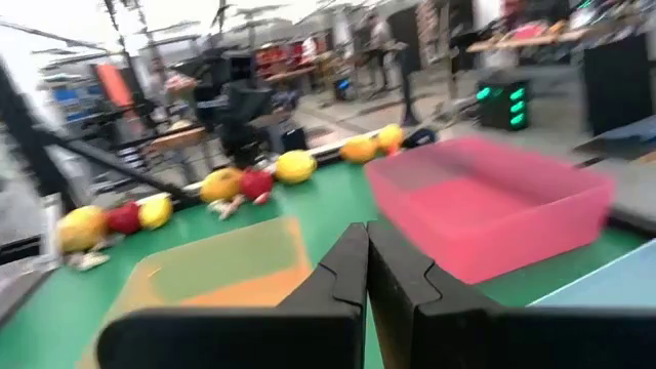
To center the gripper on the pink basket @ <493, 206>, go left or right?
right
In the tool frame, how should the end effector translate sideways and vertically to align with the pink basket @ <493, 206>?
21.3 cm right / 13.0 cm down
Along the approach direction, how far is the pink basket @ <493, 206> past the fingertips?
about 31.0 cm
